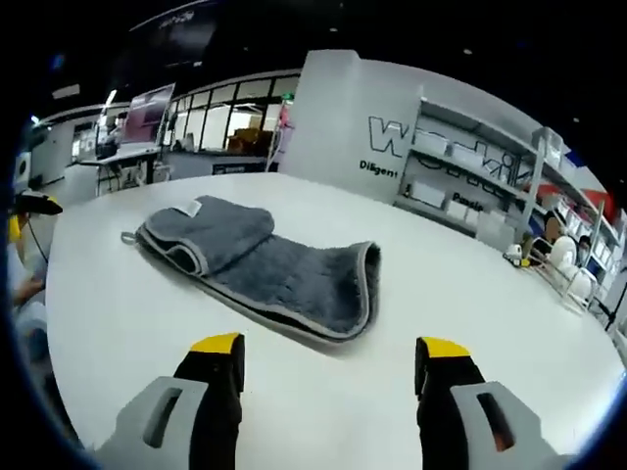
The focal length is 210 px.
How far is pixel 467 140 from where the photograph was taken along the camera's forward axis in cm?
193.7

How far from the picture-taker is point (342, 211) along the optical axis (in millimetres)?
656

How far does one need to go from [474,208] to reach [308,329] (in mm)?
2816

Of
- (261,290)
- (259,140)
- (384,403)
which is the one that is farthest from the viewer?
(259,140)

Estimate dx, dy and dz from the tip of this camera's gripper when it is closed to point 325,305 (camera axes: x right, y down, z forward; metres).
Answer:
(-0.010, 0.012, 0.088)

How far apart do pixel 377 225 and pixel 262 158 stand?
2574mm

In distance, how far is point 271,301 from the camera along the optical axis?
19.9cm

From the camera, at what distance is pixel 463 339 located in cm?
21.3

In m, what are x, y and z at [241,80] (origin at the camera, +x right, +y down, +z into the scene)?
(-1.782, -3.485, 3.138)

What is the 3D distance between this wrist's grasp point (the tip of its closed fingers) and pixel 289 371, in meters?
0.067

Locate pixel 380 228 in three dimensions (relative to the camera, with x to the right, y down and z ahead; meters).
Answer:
(0.161, -0.043, 0.583)

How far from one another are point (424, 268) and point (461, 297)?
103 millimetres

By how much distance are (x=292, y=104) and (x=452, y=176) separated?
7.774ft

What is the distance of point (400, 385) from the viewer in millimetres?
148

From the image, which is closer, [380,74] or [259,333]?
[259,333]

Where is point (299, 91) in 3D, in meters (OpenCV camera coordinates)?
(-0.362, -2.158, 2.347)

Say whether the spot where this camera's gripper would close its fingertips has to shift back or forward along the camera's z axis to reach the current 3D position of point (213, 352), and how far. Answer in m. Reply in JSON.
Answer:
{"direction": "back", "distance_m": 0.051}

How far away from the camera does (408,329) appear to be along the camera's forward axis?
22.1cm

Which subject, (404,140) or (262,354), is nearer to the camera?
(262,354)

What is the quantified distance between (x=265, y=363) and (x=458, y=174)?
2800 mm

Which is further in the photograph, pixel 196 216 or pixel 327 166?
pixel 327 166

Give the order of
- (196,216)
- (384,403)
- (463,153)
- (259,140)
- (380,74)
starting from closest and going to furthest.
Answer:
(384,403)
(196,216)
(463,153)
(380,74)
(259,140)

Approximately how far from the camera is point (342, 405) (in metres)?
0.124

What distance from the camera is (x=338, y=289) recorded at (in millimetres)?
239

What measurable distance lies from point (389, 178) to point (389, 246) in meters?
2.300

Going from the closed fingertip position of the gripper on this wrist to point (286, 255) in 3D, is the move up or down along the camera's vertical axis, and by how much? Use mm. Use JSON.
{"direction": "up", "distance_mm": 38}

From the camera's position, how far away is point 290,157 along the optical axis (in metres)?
2.716
